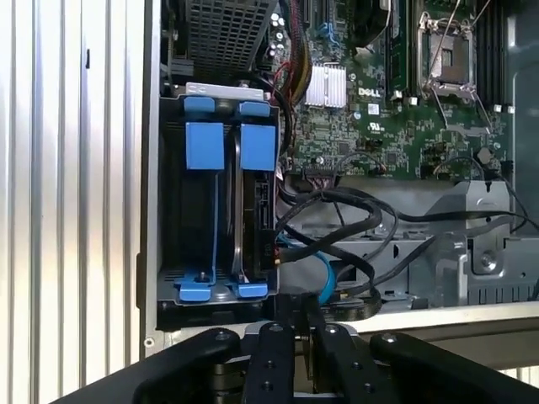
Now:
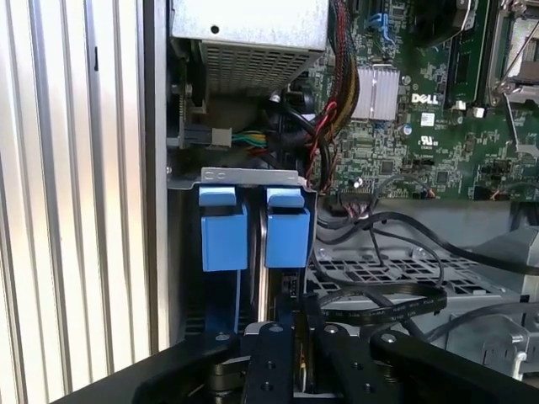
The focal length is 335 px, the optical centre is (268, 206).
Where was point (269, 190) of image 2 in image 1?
[241, 104]
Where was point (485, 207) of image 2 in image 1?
[432, 187]
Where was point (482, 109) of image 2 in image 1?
[415, 98]
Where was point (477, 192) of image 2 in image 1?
[422, 170]
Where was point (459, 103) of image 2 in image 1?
[396, 92]
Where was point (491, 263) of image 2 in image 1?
[439, 219]
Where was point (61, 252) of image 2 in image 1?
[42, 228]
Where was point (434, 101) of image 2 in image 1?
[377, 94]
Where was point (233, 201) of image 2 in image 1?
[212, 108]
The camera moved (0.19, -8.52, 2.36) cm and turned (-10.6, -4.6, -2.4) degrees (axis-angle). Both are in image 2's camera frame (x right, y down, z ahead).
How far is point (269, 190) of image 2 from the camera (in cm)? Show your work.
Same point in image 1: (241, 104)
Lens distortion: small
Without the rotation = (241, 104) rotated by (10.6, 4.6, 2.4) degrees = (273, 31)
Parallax in y = 31 − 190 = -159 px
Pixels from centre = 31 − 206 = -175 px
Depth = (focal length × move down − pixels from centre × move ahead) / parallax = (335 × (-8.52) − (-175) × 2.36) / (-159) = (-2854.2 − (-413)) / (-159) = -2441.2 / (-159) = 15.4 cm
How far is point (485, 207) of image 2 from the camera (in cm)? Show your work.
Same point in image 1: (432, 187)
Lens distortion: small
Without the rotation = (432, 187) rotated by (10.6, 4.6, 2.4) degrees = (474, 129)
Parallax in y = 129 − 207 = -78 px
Pixels from centre = 129 − 206 = -77 px
Depth = (focal length × move down − pixels from centre × move ahead) / parallax = (335 × (-8.52) − (-77) × 2.36) / (-78) = (-2854.2 − (-181.72)) / (-78) = -2672.48 / (-78) = 34.3 cm
